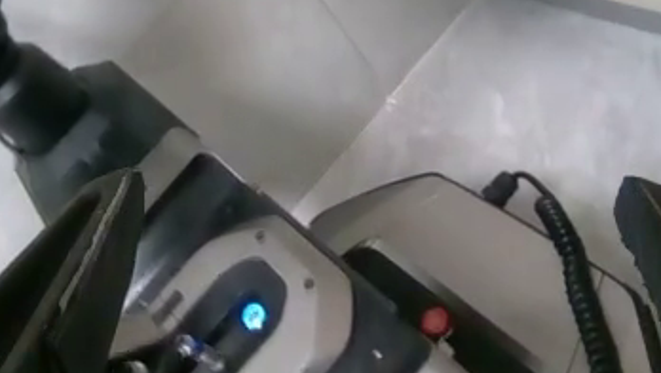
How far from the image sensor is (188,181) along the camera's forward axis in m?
0.495

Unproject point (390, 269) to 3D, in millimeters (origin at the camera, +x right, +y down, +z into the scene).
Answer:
(64, 88, 658)

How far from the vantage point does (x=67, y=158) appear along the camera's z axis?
23.13 inches

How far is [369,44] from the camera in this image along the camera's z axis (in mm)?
1009

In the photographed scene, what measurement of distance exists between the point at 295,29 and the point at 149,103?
40.3cm

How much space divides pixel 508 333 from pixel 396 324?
0.859ft

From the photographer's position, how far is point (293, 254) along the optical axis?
16.32 inches

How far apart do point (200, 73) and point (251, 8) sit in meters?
0.119

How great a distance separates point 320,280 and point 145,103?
0.283 m

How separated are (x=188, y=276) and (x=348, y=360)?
0.141 m

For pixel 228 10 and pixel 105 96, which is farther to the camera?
pixel 228 10

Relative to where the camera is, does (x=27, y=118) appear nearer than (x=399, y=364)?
No

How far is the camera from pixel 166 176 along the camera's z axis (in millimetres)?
509

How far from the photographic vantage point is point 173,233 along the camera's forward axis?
47.4cm

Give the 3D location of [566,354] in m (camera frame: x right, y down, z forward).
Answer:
(0.216, 0.154, 0.558)

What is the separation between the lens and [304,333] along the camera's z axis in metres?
0.379

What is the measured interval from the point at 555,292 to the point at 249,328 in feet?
1.086

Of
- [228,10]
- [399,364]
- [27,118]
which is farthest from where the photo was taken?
[228,10]

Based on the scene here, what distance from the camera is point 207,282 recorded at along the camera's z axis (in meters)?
0.436

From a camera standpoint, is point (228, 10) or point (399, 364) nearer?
point (399, 364)

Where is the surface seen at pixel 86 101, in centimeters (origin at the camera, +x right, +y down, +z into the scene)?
(-23.7, -8.2, 60.7)

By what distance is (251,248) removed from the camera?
16.97 inches

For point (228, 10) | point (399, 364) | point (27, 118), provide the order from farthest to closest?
point (228, 10)
point (27, 118)
point (399, 364)
